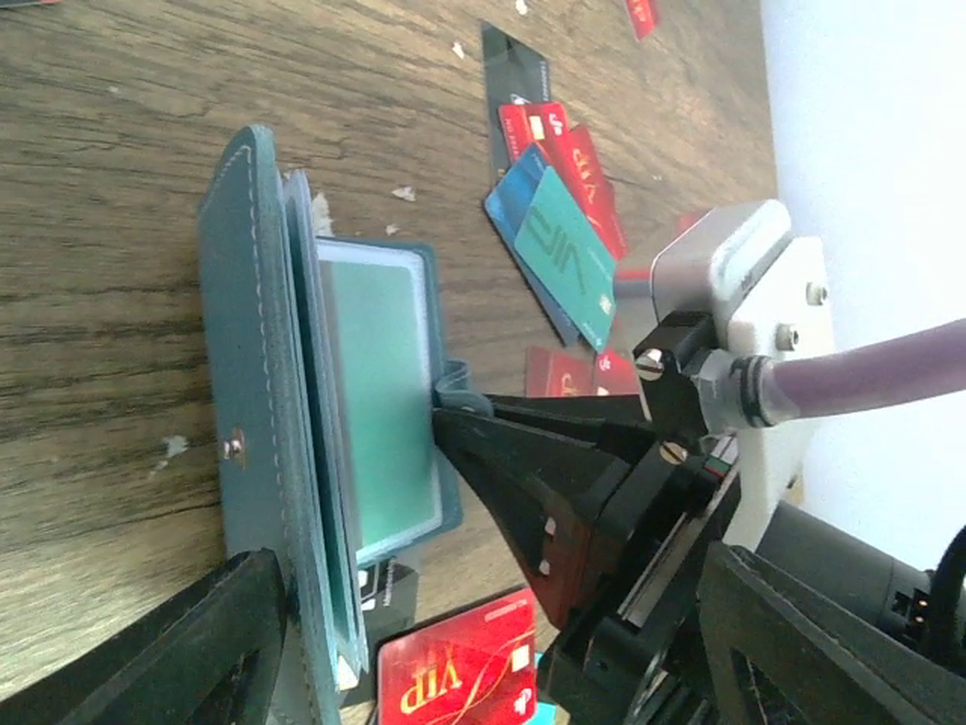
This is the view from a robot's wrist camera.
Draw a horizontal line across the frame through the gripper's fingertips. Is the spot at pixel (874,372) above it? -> Yes.
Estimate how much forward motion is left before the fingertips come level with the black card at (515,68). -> Approx. 23.4 cm.
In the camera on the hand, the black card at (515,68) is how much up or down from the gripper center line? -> Looks like 8.3 cm up.
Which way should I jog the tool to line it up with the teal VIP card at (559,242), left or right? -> My answer: right.
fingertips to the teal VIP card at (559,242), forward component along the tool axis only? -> Looks like 21.4 cm.
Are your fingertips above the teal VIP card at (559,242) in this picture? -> No.
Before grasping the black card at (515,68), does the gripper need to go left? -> no
